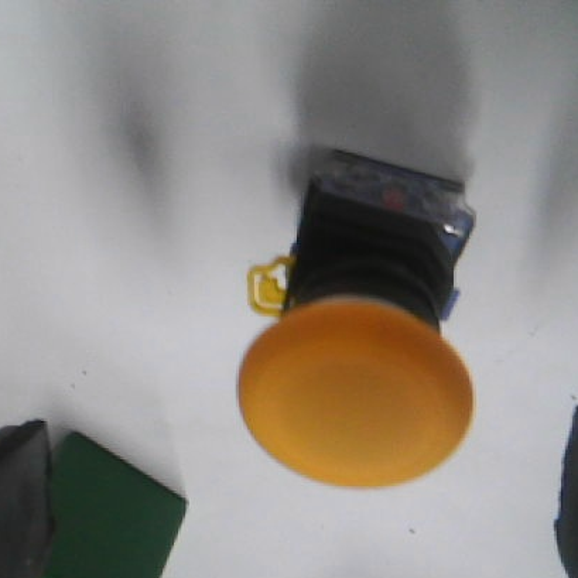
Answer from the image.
The button seen at x=361, y=386 relative to the end effector axis, up/down, as seen from the wrist camera? Give it in inches. Format: JSON Use signs: + is down.
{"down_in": -1.1}
Guess how far the button seen at x=361, y=386 is from the lens. Give it in inches. Format: JSON
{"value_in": 3.7}
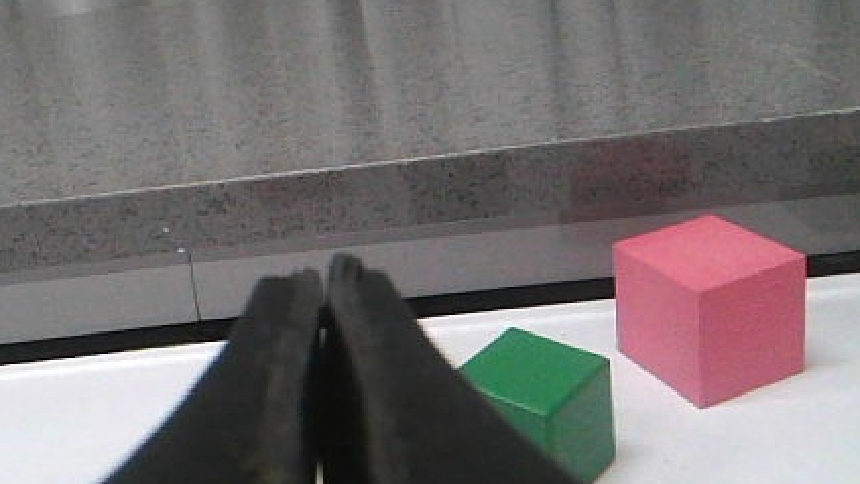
Guess how far the cubes seen at x=706, y=304 is from the lens. Give it in inches. Format: JSON
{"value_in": 17.5}
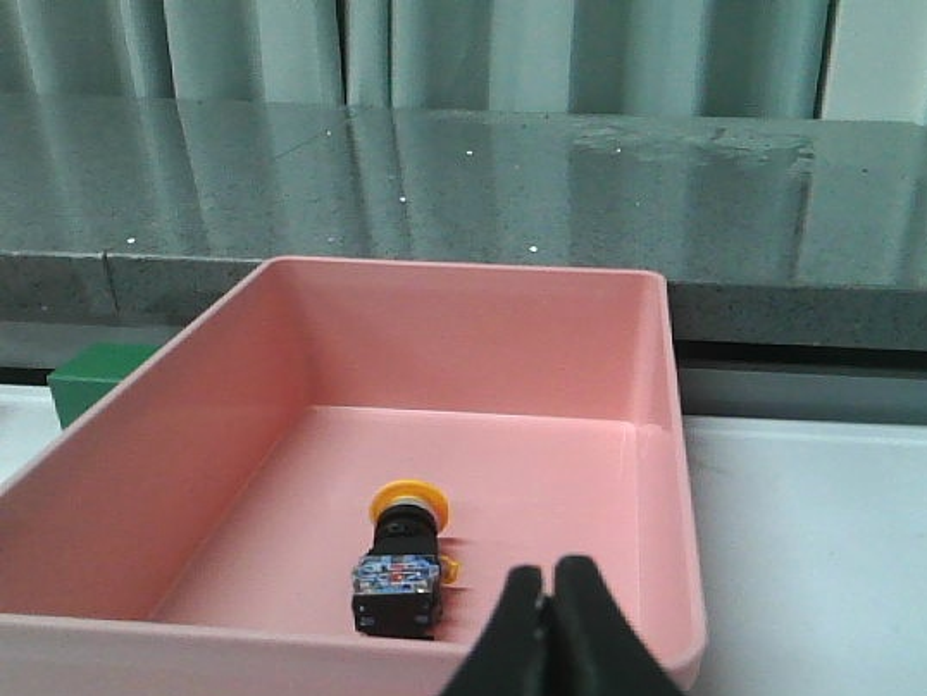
Guess how far the button seen at x=402, y=560 is from the lens. Give it in inches. Format: JSON
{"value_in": 14.5}
